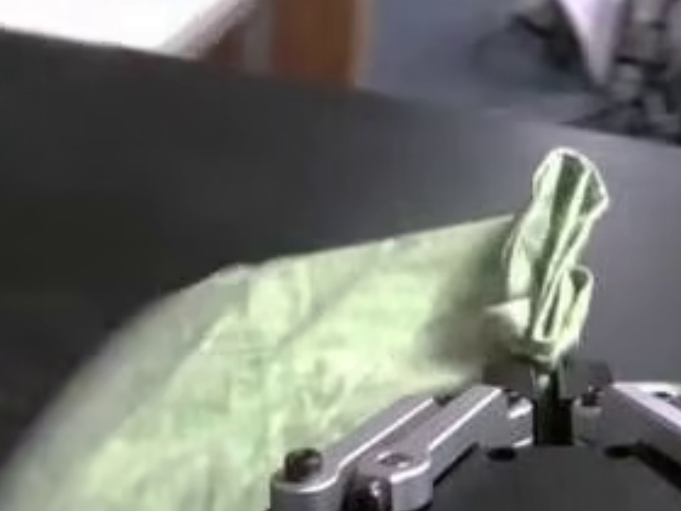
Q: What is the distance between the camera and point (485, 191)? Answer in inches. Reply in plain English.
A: Along the camera's viewing axis, point (485, 191) is 20.5 inches out.
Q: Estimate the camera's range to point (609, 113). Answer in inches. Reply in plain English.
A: Measured from the camera, point (609, 113) is 111.6 inches away.
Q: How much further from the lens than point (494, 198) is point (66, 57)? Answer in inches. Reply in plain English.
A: The additional distance from the camera to point (66, 57), beyond point (494, 198), is 4.8 inches.
